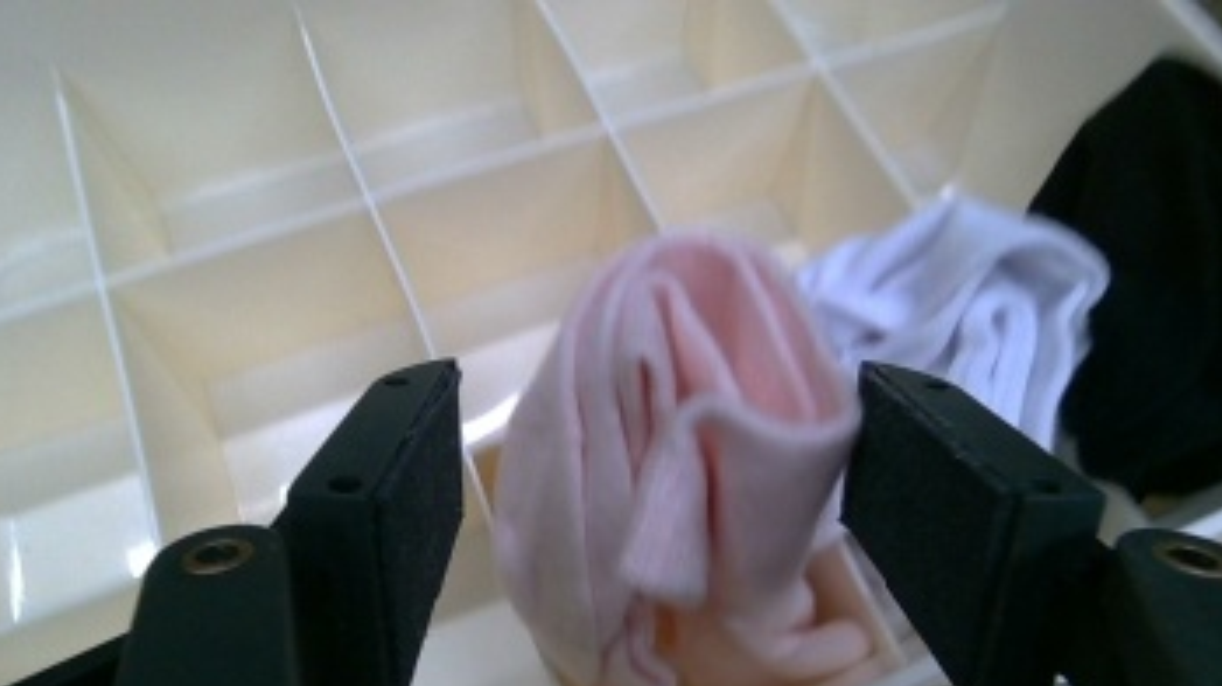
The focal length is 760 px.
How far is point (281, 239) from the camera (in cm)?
16.4
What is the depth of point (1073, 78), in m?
0.19
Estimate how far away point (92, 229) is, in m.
0.16
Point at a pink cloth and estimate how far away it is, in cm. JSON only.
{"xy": [607, 453], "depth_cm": 10.0}
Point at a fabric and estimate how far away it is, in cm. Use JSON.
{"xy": [954, 295], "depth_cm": 13.5}
